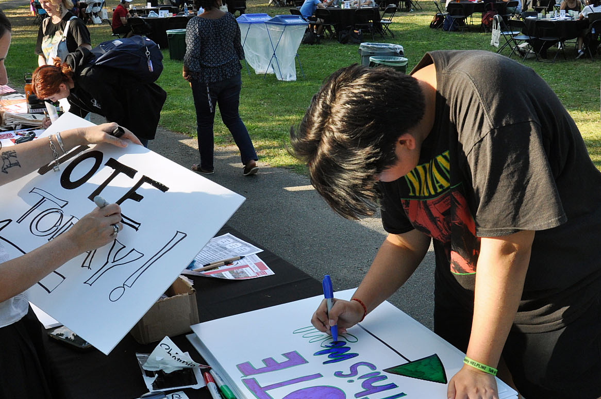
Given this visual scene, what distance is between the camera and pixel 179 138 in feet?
27.5

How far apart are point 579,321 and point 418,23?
1987cm

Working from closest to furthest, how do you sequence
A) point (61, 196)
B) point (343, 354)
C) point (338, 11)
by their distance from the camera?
point (343, 354) → point (61, 196) → point (338, 11)

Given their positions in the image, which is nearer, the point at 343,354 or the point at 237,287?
the point at 343,354

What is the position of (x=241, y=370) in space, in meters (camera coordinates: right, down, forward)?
(-0.13, 0.39, 1.54)

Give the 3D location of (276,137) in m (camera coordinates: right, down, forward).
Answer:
(-0.29, -0.73, 8.02)

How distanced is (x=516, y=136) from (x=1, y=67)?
1171mm

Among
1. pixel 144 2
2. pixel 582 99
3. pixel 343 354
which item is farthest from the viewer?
pixel 144 2

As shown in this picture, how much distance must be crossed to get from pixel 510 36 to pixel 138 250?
532 inches

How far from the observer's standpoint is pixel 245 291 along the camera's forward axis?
213 centimetres

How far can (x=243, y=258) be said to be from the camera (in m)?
2.38

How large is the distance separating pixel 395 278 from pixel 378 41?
1533 centimetres

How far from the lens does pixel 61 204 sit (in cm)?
189

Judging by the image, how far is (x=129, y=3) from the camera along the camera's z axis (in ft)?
67.4

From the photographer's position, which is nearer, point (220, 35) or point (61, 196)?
point (61, 196)

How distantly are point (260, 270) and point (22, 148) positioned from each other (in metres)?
0.82

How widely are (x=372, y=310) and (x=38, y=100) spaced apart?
4.28 m

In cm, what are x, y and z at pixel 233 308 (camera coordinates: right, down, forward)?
(-20, 32, 202)

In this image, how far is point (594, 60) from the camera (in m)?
12.8

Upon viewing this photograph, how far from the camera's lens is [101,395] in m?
1.57

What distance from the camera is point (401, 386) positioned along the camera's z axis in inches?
56.5

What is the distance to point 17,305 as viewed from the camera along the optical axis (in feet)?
5.27
